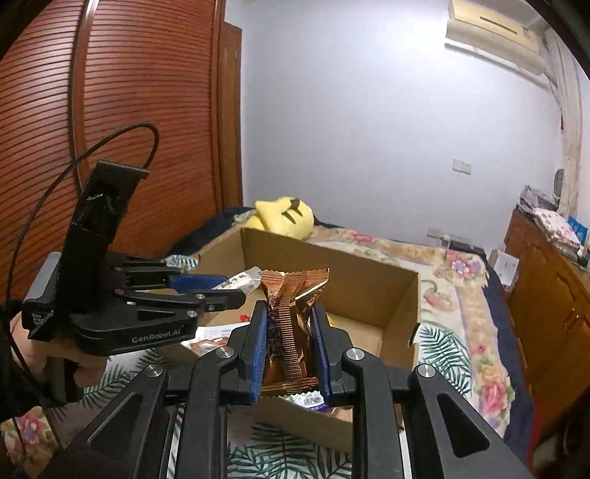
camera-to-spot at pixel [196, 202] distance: 109.6 cm
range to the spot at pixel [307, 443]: 20.0 cm
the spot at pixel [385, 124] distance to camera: 160.2 cm
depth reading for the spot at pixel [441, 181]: 160.1 cm
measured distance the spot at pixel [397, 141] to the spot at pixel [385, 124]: 16.6 cm
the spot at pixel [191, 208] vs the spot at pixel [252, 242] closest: the spot at pixel [252, 242]
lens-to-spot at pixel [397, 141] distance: 162.4 cm
